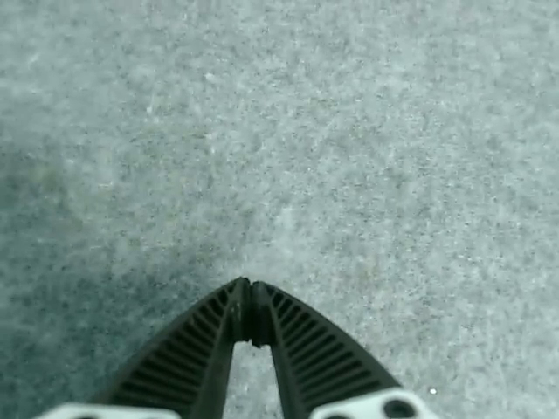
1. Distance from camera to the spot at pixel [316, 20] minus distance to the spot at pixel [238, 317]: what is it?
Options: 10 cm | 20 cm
10 cm
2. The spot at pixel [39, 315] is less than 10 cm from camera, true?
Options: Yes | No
No
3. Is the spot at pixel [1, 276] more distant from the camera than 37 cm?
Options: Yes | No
No
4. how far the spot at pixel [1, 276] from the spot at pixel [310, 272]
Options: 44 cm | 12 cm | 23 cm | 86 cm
12 cm
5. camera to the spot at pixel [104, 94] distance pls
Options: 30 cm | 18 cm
18 cm
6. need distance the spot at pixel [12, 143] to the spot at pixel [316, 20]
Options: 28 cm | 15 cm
15 cm
